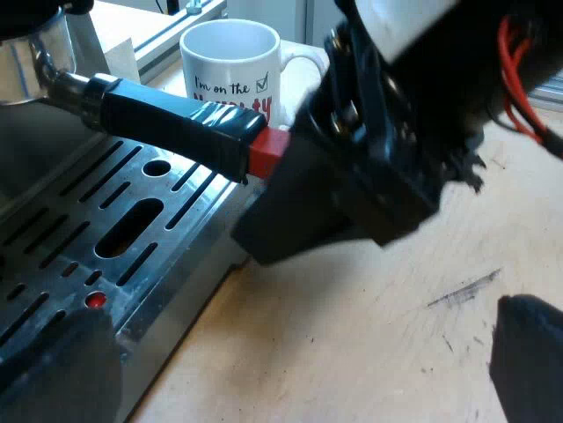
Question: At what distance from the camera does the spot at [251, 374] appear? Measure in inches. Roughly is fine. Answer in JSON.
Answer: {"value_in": 12}

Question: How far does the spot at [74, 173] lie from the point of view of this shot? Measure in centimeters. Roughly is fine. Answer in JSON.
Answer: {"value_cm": 36}

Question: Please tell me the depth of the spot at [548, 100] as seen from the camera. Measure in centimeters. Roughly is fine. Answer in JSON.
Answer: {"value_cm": 54}

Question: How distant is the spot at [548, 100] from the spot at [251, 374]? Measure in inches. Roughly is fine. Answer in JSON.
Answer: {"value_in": 17}

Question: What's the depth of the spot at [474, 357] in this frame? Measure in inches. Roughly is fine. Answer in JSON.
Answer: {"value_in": 13}

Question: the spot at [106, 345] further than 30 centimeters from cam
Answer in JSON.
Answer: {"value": false}

